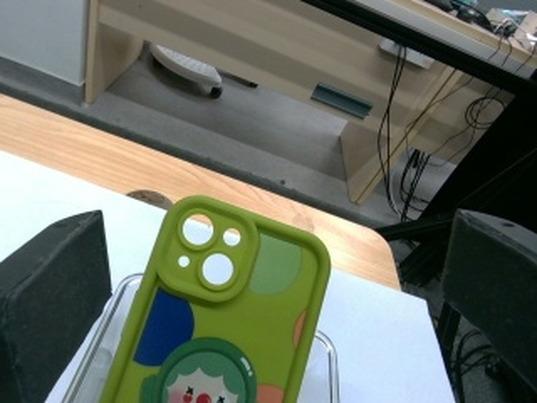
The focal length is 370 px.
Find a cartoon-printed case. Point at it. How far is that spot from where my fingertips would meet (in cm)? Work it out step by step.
Where the fingertips would meet: at (272, 222), depth: about 11.2 cm
Cartoon-printed case: at (225, 321), depth: about 15.2 cm
Ahead = object depth - fingertip depth = 15.2 - 11.2 = 4.0 cm
Right of the fingertips: about -1.6 cm
Down from the fingertips: about 4.3 cm
Distance = sqrt(ahead^2 + right^2 + down^2) = sqrt(4.0^2 + (-1.6)^2 + 4.3^2) = 6.1 cm
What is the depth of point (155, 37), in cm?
125.1
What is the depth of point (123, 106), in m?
1.52
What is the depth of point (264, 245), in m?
0.16
